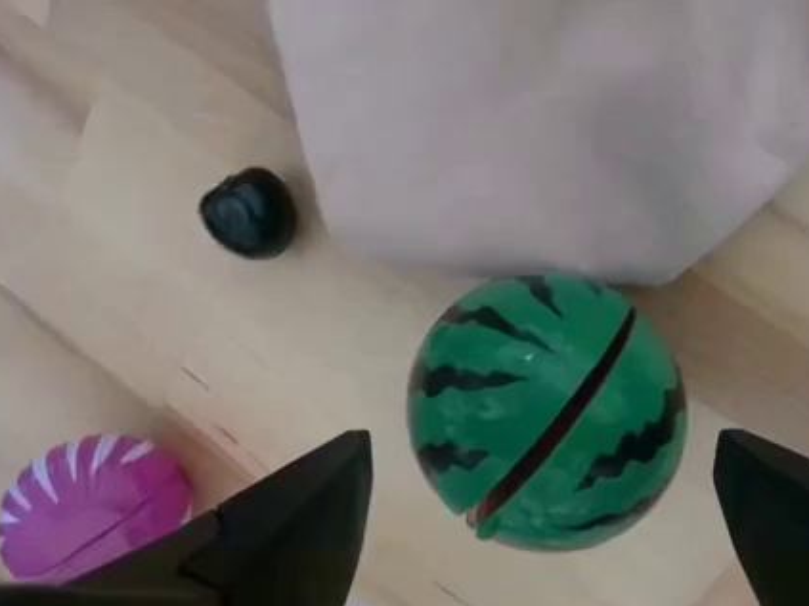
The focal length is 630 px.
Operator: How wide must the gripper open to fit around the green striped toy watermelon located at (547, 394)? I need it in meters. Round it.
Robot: 0.06 m
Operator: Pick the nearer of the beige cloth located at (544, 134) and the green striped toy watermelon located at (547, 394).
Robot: The green striped toy watermelon
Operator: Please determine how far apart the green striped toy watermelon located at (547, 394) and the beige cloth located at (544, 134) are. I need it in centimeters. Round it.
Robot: 6 cm
